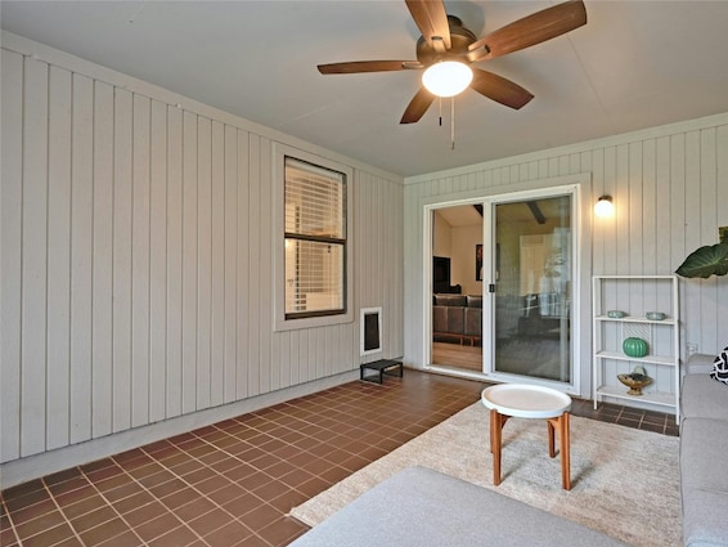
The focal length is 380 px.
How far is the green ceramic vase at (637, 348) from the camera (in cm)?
339.6
